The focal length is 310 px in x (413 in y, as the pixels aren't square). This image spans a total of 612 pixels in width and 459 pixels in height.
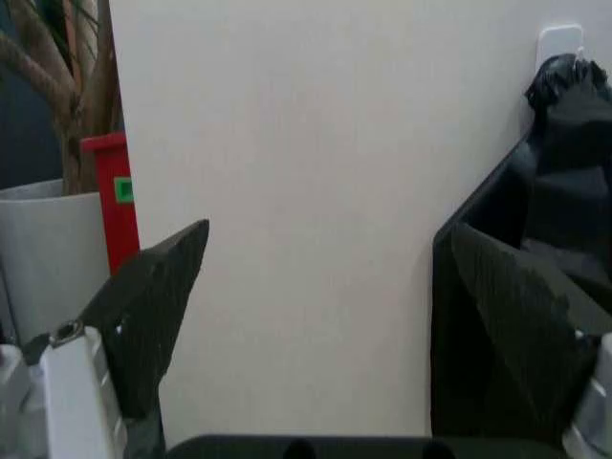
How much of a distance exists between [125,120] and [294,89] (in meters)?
0.26

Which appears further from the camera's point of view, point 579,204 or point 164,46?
point 164,46

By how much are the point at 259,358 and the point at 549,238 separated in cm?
42.5

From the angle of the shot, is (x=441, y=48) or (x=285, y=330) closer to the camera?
(x=441, y=48)

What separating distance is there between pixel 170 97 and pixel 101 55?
47.8 cm

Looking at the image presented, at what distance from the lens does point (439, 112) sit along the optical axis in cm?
42.1

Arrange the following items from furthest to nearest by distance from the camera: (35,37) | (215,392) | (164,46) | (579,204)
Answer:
(35,37) → (215,392) → (164,46) → (579,204)

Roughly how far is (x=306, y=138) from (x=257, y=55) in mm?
108

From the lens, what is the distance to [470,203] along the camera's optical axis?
16.61 inches

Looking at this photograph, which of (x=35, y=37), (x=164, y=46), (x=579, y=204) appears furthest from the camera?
(x=35, y=37)

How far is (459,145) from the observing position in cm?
42.4

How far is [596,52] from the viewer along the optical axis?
0.39 meters

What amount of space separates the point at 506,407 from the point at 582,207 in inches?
9.01

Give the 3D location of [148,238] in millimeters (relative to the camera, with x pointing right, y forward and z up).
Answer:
(-248, 486, -10)

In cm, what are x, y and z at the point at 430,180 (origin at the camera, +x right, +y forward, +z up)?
(17.6, 43.5, 5.2)

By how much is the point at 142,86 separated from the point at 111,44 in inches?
16.93

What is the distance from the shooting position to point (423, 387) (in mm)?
487

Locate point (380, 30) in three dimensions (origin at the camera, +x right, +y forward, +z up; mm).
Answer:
(99, 411, 199)

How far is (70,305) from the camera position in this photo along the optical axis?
0.69 metres

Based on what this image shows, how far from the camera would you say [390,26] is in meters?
0.41

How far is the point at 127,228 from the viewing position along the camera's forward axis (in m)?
0.63

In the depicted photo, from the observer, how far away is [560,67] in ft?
1.23
